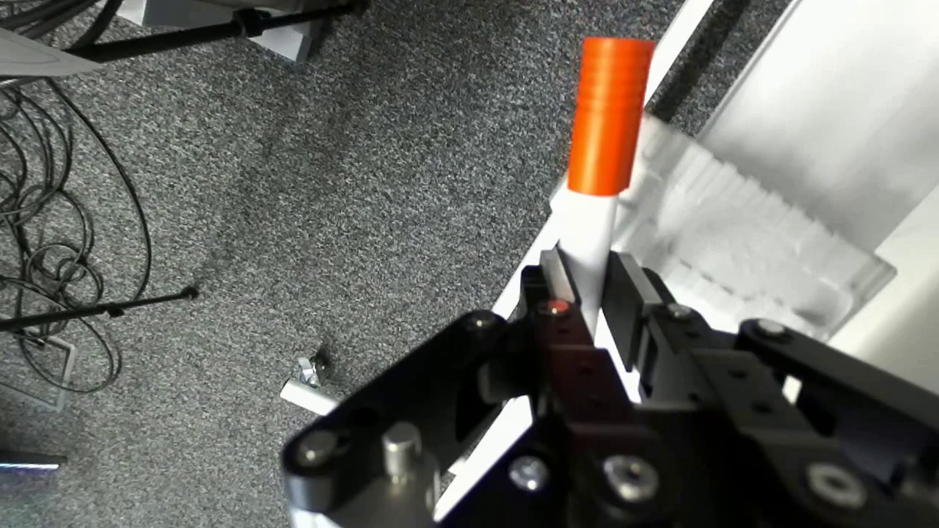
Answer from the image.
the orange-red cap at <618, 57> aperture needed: 0.7 inches
